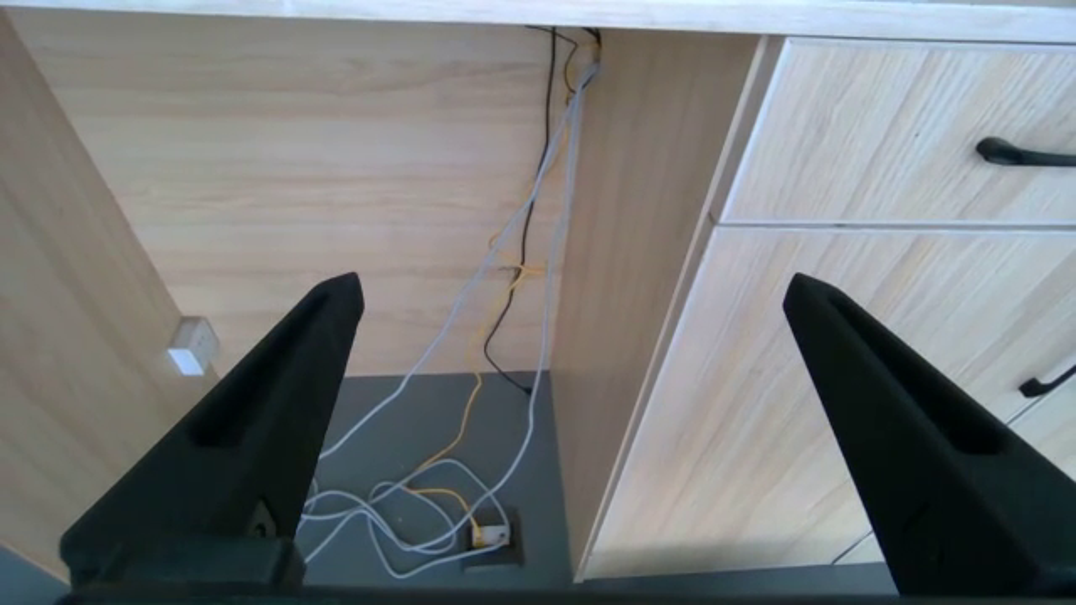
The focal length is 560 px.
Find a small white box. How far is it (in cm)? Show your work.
Location: (195, 345)
Opposite edges: (182, 374), (206, 321)
Size in pixels = sqrt((206 - 182)**2 + (374 - 321)**2) = 58 px
True size ~ 10.8 cm
Distance from the camera = focal length * true size / size in pixels = 560 * 10.8 / 58 = 104.3 cm
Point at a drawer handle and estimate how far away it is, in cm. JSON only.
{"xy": [999, 152], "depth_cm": 35.7}
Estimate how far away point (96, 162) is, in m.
0.85
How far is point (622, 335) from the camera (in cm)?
62.5
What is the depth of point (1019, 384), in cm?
57.7
